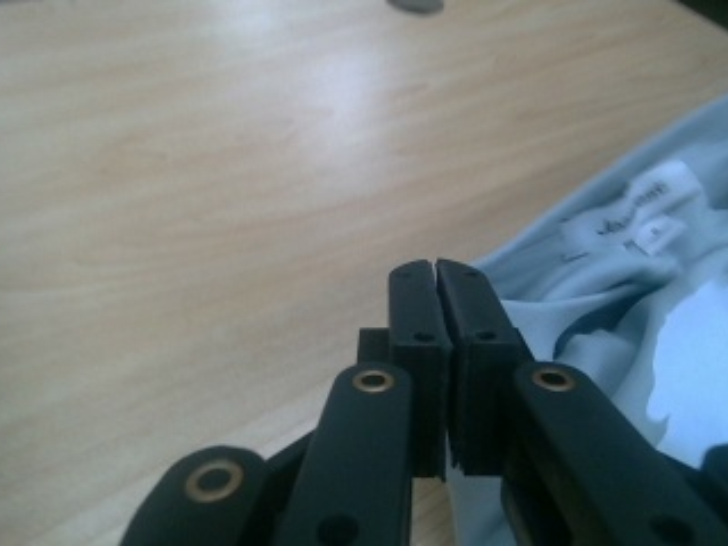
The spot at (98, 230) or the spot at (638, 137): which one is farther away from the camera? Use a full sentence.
Of the spot at (98, 230) and the spot at (638, 137), the more remote from the camera is the spot at (638, 137).

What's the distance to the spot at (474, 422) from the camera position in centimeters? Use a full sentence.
The spot at (474, 422) sits 7.9 centimeters from the camera.

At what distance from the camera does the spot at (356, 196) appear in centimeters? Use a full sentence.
The distance between the lens and the spot at (356, 196) is 25.0 centimeters.

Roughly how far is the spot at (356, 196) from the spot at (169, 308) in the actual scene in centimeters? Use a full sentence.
Going straight from the spot at (356, 196) to the spot at (169, 308) covers 10.3 centimeters.

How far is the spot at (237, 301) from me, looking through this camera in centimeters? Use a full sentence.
The image puts the spot at (237, 301) at a depth of 20.7 centimeters.

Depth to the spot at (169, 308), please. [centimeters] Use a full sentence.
From where the picture was taken, the spot at (169, 308) is about 20.2 centimeters away.

